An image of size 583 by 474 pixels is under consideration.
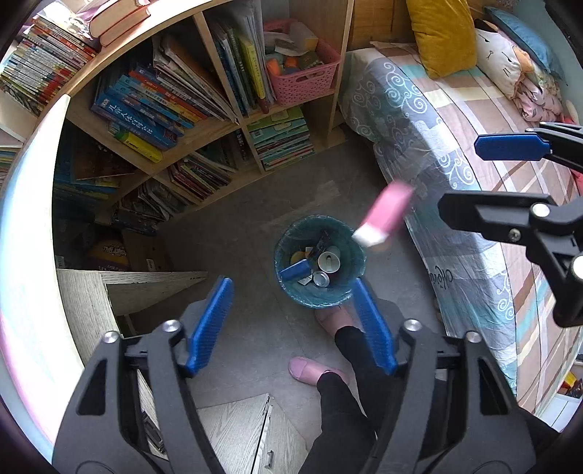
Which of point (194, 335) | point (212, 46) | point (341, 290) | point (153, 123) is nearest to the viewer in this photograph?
point (194, 335)

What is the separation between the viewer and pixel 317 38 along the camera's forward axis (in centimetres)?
43.7

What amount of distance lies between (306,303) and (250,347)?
0.415 meters

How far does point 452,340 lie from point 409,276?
88.7 centimetres

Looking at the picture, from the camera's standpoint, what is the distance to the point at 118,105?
31.8 cm

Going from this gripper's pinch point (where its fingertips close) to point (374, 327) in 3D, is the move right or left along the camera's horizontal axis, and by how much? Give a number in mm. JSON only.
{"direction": "right", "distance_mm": 34}

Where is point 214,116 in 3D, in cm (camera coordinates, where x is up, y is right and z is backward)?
(31.1, -21.7, -54.6)

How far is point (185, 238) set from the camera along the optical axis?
2.874 feet

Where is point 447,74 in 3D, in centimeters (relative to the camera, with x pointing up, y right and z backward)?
(49.9, 50.6, -47.2)

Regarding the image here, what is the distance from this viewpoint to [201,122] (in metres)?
0.546

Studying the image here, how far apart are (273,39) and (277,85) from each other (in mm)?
170

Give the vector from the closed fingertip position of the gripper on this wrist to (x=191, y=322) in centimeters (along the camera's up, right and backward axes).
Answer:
(-0.3, -4.0, 5.3)

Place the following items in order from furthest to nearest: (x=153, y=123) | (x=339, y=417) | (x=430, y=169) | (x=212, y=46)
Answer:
(x=430, y=169) > (x=153, y=123) > (x=339, y=417) > (x=212, y=46)

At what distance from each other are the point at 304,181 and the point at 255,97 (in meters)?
0.454

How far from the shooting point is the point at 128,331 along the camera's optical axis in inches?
28.00

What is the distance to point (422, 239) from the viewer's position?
0.666 meters

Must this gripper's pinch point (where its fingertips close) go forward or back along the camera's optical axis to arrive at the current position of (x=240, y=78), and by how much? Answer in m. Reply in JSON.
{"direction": "forward", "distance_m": 0.289}

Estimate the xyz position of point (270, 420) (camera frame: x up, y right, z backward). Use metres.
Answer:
(-0.673, -0.076, -0.571)

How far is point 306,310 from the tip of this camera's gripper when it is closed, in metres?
0.745

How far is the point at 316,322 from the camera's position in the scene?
2.651 feet

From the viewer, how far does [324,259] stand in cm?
72.5

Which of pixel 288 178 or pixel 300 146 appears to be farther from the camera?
pixel 288 178

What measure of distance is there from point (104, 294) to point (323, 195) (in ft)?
2.655

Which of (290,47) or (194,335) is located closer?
(194,335)

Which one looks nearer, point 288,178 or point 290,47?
point 290,47

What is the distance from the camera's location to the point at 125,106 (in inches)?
13.18

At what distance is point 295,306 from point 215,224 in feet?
1.491
